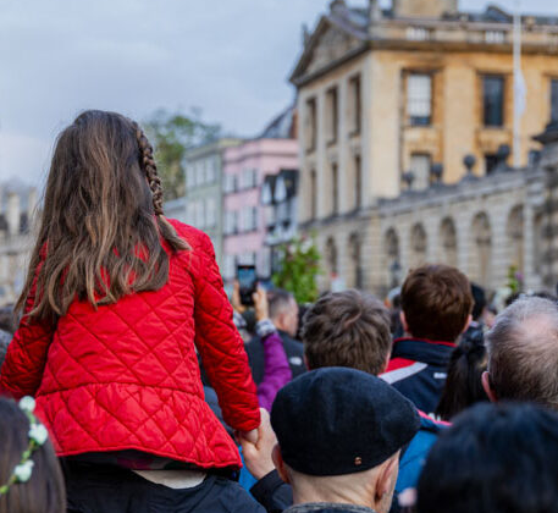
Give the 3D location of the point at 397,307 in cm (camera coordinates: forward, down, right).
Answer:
(1143, 43, 101)

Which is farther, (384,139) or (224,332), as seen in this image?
(384,139)

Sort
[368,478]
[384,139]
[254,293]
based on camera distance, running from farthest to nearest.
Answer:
[384,139] > [254,293] > [368,478]

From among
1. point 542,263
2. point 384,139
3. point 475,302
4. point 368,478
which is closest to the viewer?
point 368,478

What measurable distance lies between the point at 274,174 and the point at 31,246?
74177mm

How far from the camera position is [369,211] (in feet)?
183

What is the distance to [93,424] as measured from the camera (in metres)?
4.15

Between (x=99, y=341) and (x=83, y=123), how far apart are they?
76 centimetres

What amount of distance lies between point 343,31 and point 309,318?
183 feet

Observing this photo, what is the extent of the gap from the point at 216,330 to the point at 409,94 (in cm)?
5448

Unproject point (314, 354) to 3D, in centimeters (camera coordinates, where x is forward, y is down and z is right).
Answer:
(586, 43, 16)

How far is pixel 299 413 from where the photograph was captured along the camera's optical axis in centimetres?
361

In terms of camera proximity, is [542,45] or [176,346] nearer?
[176,346]

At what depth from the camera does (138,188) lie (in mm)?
4481

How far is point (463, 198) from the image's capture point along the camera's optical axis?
1763 inches

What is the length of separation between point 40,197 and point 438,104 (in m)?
54.6

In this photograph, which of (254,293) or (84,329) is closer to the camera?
(84,329)

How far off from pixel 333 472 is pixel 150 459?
834 millimetres

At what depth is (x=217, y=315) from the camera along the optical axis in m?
4.57

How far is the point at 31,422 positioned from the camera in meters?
2.86

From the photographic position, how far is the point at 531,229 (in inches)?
1494

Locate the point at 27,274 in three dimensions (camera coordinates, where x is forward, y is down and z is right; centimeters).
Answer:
(457, 6, -87)

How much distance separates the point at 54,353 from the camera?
4.36m
